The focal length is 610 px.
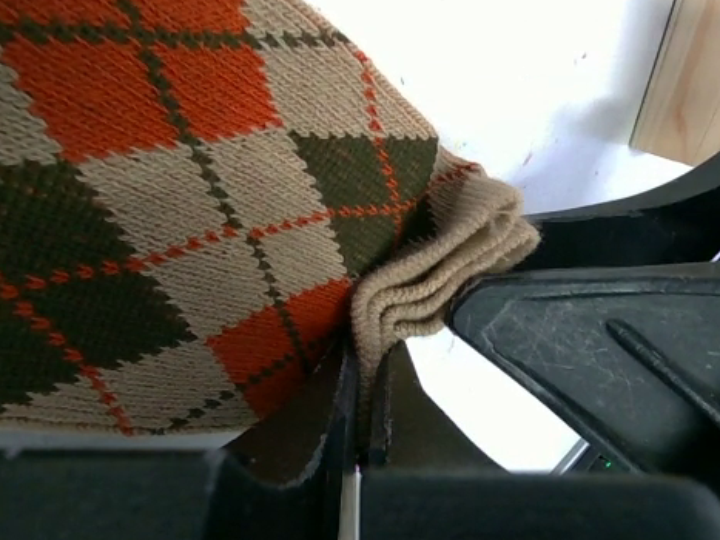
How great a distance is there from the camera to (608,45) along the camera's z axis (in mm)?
213

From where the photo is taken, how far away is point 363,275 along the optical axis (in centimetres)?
13.4

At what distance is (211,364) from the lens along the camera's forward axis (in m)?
0.111

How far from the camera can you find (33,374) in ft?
0.278

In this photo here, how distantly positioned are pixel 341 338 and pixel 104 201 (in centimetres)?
6.8

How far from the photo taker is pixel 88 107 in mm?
77

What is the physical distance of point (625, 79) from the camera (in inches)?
9.44

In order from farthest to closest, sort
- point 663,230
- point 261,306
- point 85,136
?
point 663,230 → point 261,306 → point 85,136

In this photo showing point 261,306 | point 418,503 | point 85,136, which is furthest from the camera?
point 261,306

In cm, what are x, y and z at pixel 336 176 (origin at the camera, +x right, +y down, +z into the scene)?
(-0.4, -1.8, 11.5)

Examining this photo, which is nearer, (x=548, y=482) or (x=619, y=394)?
(x=548, y=482)

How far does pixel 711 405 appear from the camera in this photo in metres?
0.136

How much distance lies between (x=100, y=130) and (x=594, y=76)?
7.39 inches

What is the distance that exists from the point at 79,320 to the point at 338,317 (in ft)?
0.195

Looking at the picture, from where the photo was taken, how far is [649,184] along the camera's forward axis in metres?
0.333

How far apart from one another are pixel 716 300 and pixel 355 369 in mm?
82

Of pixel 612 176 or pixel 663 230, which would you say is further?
pixel 612 176

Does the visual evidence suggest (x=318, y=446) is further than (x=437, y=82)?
No

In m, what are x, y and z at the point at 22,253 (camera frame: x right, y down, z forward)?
(-0.042, -0.002, 0.077)

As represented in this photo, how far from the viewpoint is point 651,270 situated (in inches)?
5.11

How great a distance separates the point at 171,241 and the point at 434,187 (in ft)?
0.221

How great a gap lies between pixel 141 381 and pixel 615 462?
0.107 metres

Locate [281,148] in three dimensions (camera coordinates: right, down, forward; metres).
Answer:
(-0.013, -0.021, 0.105)
